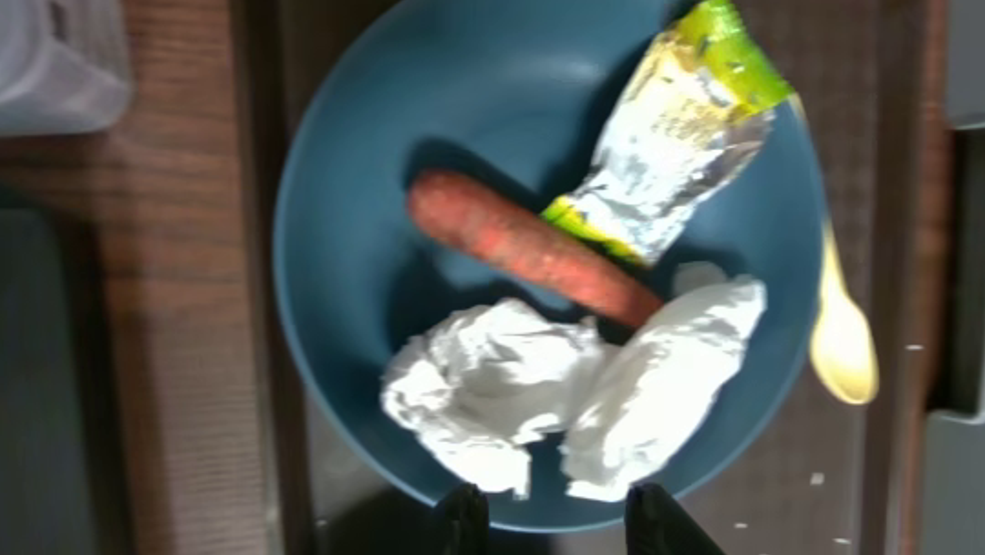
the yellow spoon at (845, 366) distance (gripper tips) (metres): 0.248
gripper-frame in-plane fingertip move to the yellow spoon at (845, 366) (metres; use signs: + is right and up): [0.147, -0.085]
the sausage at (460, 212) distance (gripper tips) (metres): 0.140
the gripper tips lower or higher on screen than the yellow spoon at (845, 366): lower
